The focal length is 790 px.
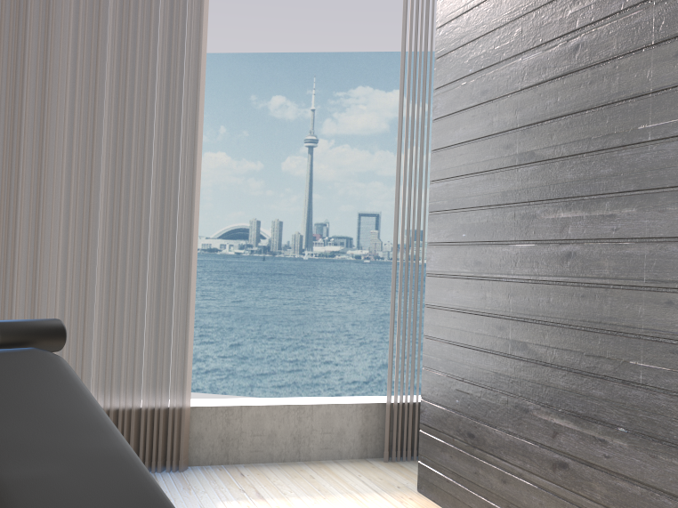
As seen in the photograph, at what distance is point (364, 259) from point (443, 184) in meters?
29.6

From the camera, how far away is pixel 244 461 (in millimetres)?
3528

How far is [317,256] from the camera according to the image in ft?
109

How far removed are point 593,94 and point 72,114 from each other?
2.06 m

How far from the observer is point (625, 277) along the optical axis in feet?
6.96

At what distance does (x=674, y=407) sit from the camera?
1938 millimetres

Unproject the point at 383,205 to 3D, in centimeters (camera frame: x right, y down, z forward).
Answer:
(182, -203, 3267)

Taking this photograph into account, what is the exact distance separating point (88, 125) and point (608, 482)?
7.71ft

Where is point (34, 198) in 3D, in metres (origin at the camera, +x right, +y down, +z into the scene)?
(-1.23, -0.22, 3.16)

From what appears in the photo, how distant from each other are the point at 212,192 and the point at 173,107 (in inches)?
1222

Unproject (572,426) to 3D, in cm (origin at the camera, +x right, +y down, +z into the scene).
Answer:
(68, 50, 230)

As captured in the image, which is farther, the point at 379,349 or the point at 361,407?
the point at 379,349

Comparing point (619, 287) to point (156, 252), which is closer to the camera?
point (619, 287)

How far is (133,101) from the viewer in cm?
328

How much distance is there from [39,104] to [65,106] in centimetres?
10

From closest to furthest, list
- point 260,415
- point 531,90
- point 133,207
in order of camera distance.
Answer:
point 531,90 < point 133,207 < point 260,415

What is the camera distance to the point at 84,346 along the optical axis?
322 cm

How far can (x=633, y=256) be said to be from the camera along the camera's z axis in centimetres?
209

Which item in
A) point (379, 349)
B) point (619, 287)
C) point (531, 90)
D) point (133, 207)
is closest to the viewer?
point (619, 287)

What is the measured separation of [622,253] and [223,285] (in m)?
32.2

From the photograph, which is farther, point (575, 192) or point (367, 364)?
point (367, 364)

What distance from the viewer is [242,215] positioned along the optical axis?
111ft

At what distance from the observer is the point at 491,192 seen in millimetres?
2783
